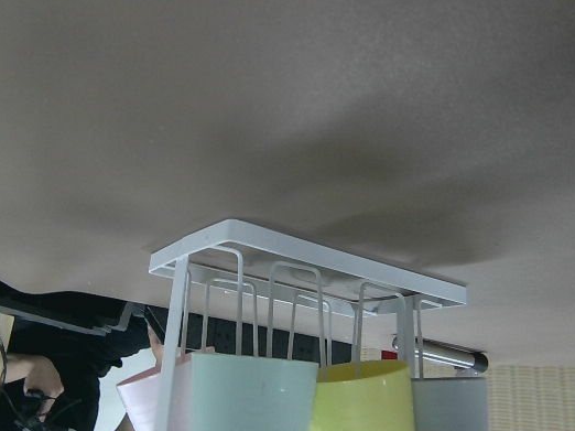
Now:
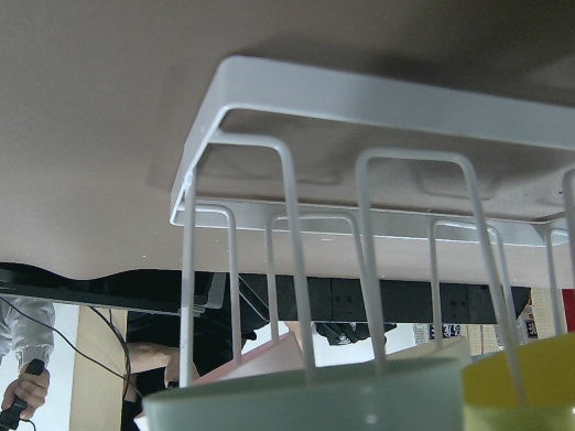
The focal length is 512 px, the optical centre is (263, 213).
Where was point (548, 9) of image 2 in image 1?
[351, 230]
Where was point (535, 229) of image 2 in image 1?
[351, 306]
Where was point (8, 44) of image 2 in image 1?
[139, 198]
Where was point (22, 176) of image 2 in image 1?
[72, 233]
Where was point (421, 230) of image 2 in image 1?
[289, 298]
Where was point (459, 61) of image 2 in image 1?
[320, 236]
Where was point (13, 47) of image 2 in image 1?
[140, 199]
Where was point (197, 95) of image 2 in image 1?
[205, 224]
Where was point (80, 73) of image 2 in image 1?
[160, 210]
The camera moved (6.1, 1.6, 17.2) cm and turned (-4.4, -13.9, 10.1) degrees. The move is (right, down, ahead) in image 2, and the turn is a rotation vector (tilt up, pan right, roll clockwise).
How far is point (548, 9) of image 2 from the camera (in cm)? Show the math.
Match in image 1: (351, 230)
Lens distortion: small
Without the rotation = (351, 230) rotated by (4.4, 13.9, -10.1) degrees = (485, 162)
Parallax in y = 162 - 9 = 153 px
Pixels from centre = 162 - 213 = -51 px
Depth = (focal length × move down - pixels from centre × move ahead) / parallax = (512 × 1.6 - (-51) × 17.2) / 153 = (819.2 - (-877.2)) / 153 = 1696.4 / 153 = 11.1 cm
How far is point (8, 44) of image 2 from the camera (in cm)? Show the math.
Match in image 1: (139, 198)
Lens distortion: small
Without the rotation = (139, 198) rotated by (4.4, 13.9, -10.1) degrees = (261, 170)
Parallax in x = 261 - 8 = 253 px
Pixels from centre = 261 - 263 = -2 px
Depth = (focal length × move right - pixels from centre × move ahead) / parallax = (512 × 6.1 - (-2) × 17.2) / 253 = (3123.2 - (-34.4)) / 253 = 3157.6 / 253 = 12.5 cm
